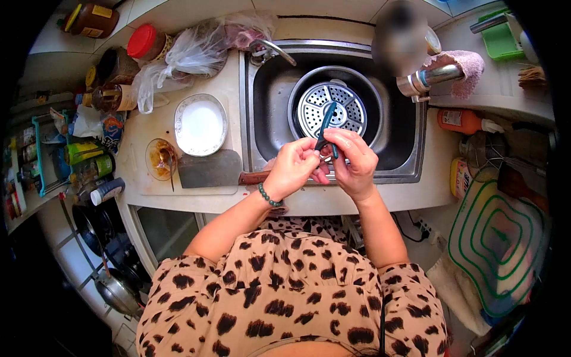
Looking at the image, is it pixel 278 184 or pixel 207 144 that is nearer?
pixel 278 184

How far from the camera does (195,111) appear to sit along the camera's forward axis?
0.425m

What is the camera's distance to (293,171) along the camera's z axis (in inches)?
11.19

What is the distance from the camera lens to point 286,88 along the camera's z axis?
0.589 m

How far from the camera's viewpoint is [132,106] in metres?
0.397

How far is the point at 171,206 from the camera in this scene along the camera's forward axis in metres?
0.545

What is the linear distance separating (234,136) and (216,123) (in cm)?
6.1

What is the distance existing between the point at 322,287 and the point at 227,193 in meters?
0.377

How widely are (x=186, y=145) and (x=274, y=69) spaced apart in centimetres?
37.1

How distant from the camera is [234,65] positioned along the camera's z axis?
40.4 centimetres

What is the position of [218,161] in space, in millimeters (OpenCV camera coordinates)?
(-169, -32, 467)

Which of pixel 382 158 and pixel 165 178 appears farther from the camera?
pixel 382 158

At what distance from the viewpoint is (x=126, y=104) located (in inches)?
15.06

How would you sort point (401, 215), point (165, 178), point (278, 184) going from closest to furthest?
point (278, 184), point (165, 178), point (401, 215)

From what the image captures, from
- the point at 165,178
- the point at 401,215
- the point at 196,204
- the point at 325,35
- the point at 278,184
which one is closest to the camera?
the point at 278,184

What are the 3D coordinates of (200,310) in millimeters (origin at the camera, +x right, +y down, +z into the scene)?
(-97, 161, 155)

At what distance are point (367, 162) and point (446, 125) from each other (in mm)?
410

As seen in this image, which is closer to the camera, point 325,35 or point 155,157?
point 325,35

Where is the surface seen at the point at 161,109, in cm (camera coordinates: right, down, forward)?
(-37.1, -19.7, 44.6)

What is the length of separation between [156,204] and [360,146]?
661 mm

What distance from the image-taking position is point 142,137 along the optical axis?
47.6cm

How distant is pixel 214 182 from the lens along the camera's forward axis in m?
0.489

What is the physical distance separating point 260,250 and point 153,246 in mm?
889
